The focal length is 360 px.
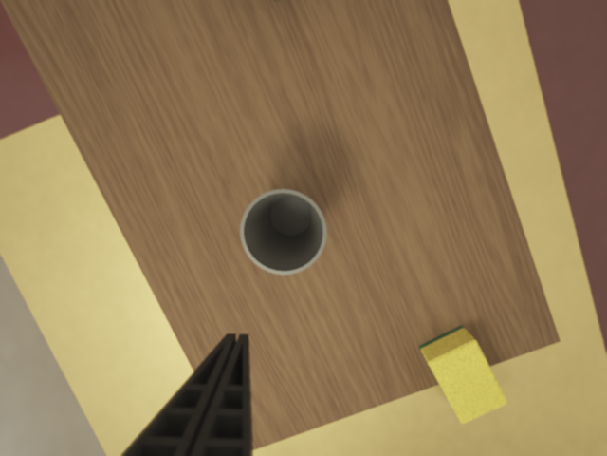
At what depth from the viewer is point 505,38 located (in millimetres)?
363

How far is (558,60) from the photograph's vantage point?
1.193 meters

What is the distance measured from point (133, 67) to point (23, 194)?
194 millimetres

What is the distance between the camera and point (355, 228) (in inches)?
15.82

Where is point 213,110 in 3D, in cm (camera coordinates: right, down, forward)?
(-9.6, -12.6, 38.4)

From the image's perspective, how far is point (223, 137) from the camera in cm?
38.8

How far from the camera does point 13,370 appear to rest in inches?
22.14

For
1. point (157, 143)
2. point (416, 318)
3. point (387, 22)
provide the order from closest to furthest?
point (387, 22), point (157, 143), point (416, 318)

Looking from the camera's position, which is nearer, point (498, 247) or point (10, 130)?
point (498, 247)

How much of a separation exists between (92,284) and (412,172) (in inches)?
15.45

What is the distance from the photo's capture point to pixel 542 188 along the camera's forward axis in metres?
0.389

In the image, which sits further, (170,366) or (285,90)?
(170,366)

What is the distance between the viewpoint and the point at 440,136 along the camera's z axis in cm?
38.1

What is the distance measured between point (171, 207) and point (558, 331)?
470 millimetres

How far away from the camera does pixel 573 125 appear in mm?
1228

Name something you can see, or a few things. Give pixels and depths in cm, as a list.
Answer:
- cup (283, 232): 40.1 cm
- sponge (463, 373): 38.8 cm

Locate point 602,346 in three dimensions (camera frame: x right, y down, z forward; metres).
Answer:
(0.351, 0.139, 0.419)

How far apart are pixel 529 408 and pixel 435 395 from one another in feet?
0.378
